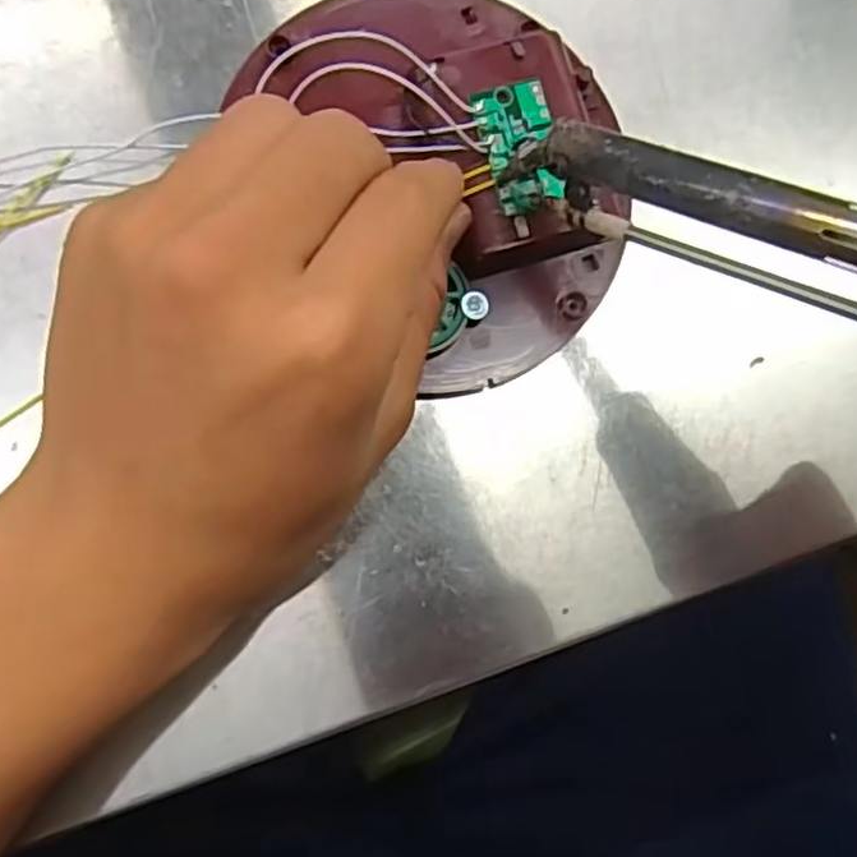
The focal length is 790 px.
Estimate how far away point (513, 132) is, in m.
0.22
